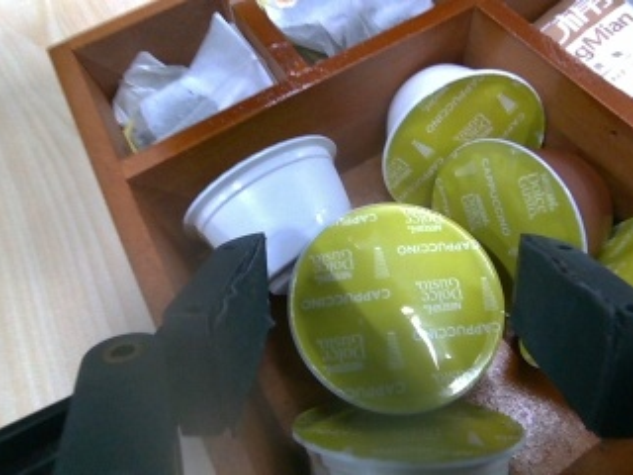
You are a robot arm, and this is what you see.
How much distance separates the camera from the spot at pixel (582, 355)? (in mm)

67mm.

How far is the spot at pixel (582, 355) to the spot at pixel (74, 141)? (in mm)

211mm.

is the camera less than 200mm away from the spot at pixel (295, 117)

Yep.

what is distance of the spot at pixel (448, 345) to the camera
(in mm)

97mm.

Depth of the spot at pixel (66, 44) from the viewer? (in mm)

150mm.

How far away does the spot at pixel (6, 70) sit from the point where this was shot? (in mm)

230mm.

